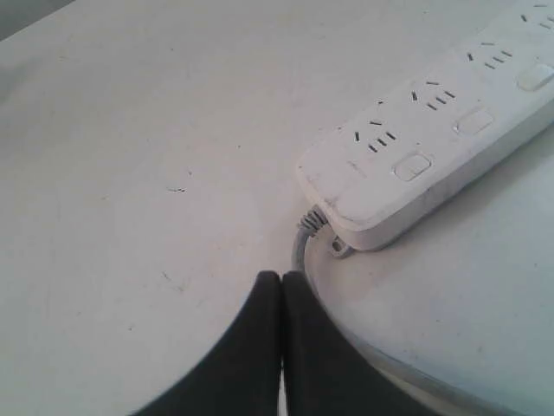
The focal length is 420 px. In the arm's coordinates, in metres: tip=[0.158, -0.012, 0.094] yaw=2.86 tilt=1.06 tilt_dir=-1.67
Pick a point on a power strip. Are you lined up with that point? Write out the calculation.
Power strip: at (432, 130)
Where the gripper would land, going straight down: (345, 389)
Error right in the picture ≈ 0.064 m
Error up in the picture ≈ 0.113 m
Picture right, in the arm's axes = (cos(yaw), sin(yaw)) = (cos(2.86), sin(2.86)) = (-0.961, 0.278)
Picture up, in the arm's axes = (-sin(yaw), cos(yaw)) = (-0.278, -0.961)
Move = error right × picture right + error up × picture up = 0.064 × (-0.961, 0.278) + 0.113 × (-0.278, -0.961) = (-0.093, -0.091) m
New position = tip + move = (0.158, -0.012) + (-0.093, -0.091) = (0.065, -0.103) m
Distance to move = √((-0.093)² + (-0.091)²) = 0.130 m
Lined up (within 0.02 m)? 0.130 ≥ 0.02, so no
